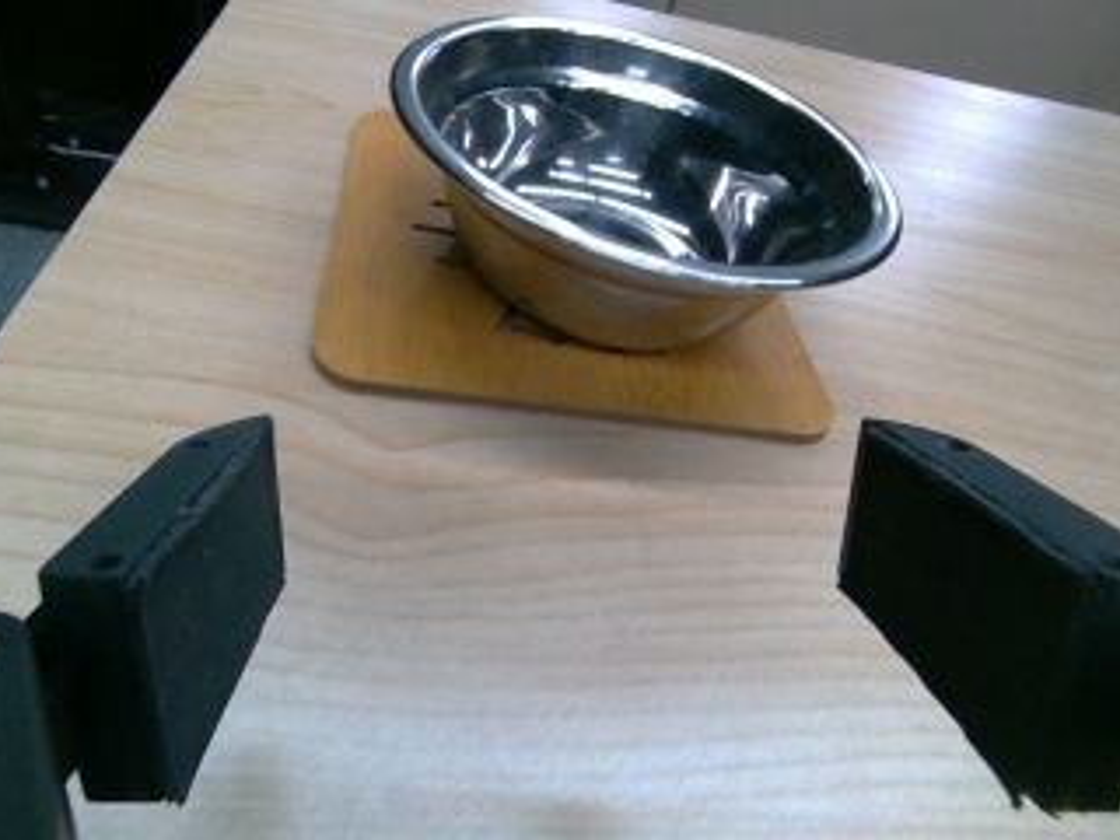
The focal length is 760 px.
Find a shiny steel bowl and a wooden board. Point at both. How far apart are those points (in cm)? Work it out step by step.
Shiny steel bowl: pixel (663, 197), depth ≈ 25.1 cm
Wooden board: pixel (421, 334), depth ≈ 19.6 cm
Offset across the image ≈ 9.0 cm
Depth offset = 25.1 − 19.6 = 5.5 cm
Distance = √(offset across the image² + depth offset²) = √(9.0² + 5.5²) = 10.5 cm
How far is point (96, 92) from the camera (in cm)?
146.3
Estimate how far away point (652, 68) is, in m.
0.246
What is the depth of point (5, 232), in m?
1.178
